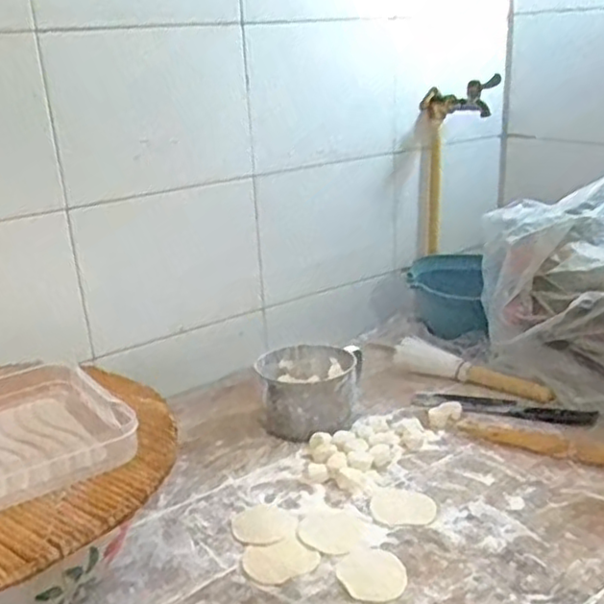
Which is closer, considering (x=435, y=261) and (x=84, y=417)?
(x=84, y=417)

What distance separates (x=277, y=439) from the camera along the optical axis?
3.094ft

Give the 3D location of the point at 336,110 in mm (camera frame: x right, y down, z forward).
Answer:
(63, -349, 1273)

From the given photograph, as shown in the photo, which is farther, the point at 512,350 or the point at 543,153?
the point at 543,153

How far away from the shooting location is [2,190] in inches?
38.18

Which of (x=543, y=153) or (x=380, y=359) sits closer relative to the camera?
(x=380, y=359)

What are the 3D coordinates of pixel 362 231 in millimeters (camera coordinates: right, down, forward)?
(120, -139, 1386)

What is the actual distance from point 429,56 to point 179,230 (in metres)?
0.67

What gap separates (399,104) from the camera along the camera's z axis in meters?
1.33

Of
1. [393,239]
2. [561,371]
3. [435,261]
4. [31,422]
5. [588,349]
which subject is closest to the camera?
[31,422]

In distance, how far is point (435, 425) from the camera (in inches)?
37.61

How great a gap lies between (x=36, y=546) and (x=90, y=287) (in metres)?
0.62

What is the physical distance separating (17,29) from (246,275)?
53.2cm

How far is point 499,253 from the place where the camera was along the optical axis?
3.396 ft

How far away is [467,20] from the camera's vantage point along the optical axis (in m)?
1.46

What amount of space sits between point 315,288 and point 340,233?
11.8 centimetres

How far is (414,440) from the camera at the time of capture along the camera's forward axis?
35.69 inches

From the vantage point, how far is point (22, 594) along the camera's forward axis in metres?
0.57

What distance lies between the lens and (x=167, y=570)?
71.6 cm

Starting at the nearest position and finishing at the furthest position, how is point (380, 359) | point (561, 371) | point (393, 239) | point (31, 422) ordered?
point (31, 422) < point (561, 371) < point (380, 359) < point (393, 239)

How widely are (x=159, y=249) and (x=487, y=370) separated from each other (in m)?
0.58

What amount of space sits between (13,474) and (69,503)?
0.07 m

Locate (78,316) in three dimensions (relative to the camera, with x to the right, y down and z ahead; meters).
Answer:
(-0.346, 0.022, 1.072)
